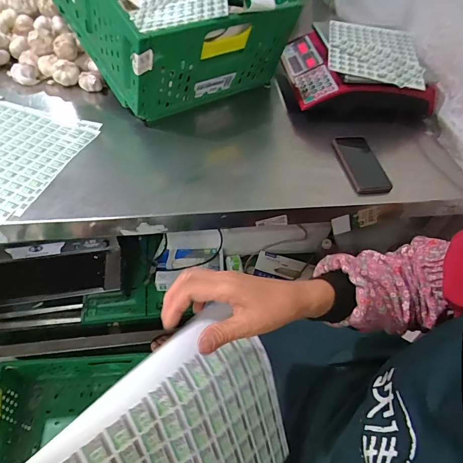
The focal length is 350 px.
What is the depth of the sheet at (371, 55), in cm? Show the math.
Edges: (327, 55), (424, 69)
True size ≈ 23.7 cm
Size in the image = √((424 − 327)² + (69 − 55)²) = 98 px
Distance from the camera = focal length × true size / size in the image = 350 × 23.7 / 98 = 84.6 cm
